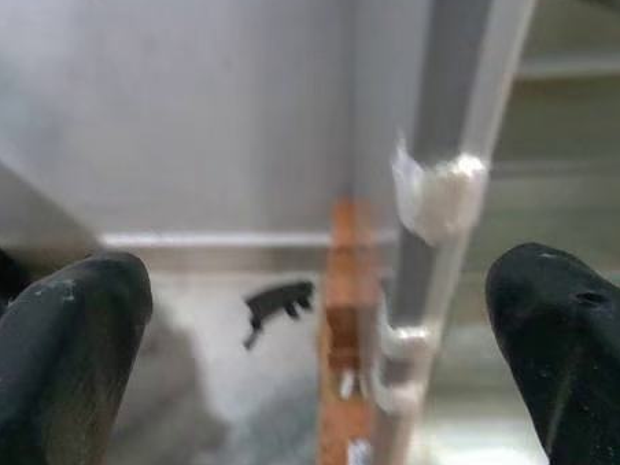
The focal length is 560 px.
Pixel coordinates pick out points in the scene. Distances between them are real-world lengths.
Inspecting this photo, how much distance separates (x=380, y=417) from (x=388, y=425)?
1.5 centimetres

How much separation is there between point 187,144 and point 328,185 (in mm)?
214

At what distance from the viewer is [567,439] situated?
0.078m

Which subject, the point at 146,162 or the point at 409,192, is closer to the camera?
the point at 409,192

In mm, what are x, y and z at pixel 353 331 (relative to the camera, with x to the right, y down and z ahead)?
(58, 134, 755)

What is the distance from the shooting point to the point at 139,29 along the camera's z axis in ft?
2.129

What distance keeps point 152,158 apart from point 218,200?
120 mm

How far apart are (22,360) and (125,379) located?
0.103 feet

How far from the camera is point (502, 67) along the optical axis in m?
0.182

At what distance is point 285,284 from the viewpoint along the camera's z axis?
0.949 m

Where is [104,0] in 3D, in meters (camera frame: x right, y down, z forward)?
(-0.229, -0.259, 0.622)

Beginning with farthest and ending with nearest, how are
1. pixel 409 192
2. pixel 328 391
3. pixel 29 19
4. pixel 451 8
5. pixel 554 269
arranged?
pixel 328 391 > pixel 29 19 > pixel 409 192 > pixel 451 8 > pixel 554 269

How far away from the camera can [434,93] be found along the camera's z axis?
0.189m

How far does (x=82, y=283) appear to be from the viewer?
0.249 feet

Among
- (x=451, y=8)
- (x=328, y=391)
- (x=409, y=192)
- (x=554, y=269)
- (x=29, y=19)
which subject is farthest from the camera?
(x=328, y=391)

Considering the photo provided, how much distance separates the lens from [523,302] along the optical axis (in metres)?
0.090

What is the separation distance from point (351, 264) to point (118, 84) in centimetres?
37.9

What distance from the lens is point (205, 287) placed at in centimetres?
95.3

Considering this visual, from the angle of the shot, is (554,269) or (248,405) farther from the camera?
(248,405)

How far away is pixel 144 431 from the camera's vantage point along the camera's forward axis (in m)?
0.813

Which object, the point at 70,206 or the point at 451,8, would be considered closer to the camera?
the point at 451,8

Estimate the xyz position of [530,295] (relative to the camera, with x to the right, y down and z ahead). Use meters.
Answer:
(0.034, 0.010, 0.088)

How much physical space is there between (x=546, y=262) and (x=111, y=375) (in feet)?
0.232
